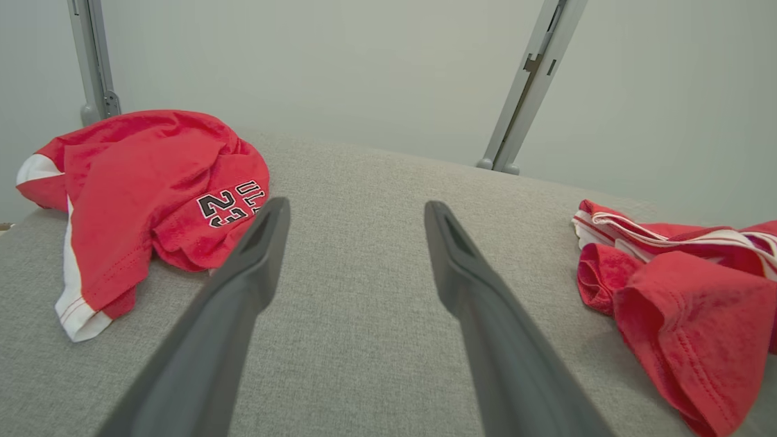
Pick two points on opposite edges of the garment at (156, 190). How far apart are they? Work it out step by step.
Physical span ≈ 17.9 cm
Edges: (63, 243), (245, 141)
Span in the image = sqrt((245 - 63)^2 + (243 - 141)^2) = 209 px
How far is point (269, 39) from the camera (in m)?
0.752
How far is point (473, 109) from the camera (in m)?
0.800
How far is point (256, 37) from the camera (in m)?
0.752
